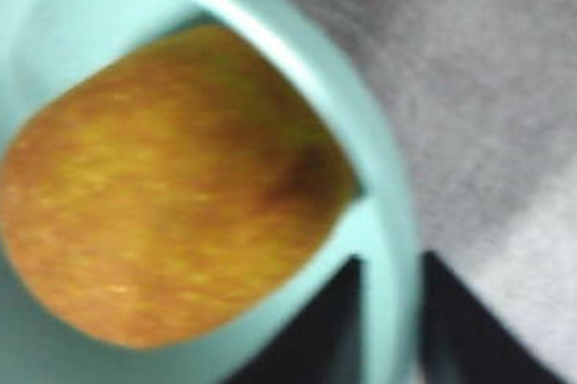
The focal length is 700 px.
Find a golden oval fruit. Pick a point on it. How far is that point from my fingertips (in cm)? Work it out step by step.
Where the fingertips would meet: at (395, 276), depth ≈ 12.3 cm
Golden oval fruit: at (166, 188), depth ≈ 11.7 cm
Ahead = object depth - fingertip depth = 11.7 - 12.3 = -0.6 cm
Right of the fingertips ≈ -3.8 cm
Down from the fingertips ≈ -1.6 cm
Straight-line distance = √(ahead² + right² + down²) = √((-0.6)² + (-3.8)² + (-1.6)²) = 4.2 cm
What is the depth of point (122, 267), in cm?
12.0
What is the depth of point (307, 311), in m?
0.099
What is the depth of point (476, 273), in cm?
16.7
